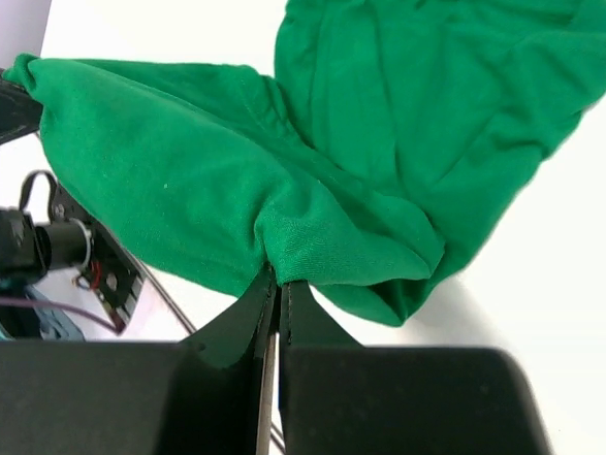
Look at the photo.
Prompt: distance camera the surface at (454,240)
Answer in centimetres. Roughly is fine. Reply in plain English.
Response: The camera is separated from the surface at (454,240) by 26 centimetres.

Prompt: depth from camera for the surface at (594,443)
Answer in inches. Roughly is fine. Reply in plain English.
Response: The surface at (594,443) is at a depth of 9 inches.

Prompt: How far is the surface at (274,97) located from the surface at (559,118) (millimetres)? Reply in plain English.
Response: The surface at (559,118) lies at a distance from the surface at (274,97) of about 192 millimetres.

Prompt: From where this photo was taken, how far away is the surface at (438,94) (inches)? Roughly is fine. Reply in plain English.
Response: In this image, the depth of the surface at (438,94) is roughly 10 inches.

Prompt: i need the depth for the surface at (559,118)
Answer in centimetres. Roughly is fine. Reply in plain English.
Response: The range from the camera to the surface at (559,118) is 22 centimetres.

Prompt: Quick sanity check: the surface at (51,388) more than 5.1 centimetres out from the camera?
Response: no

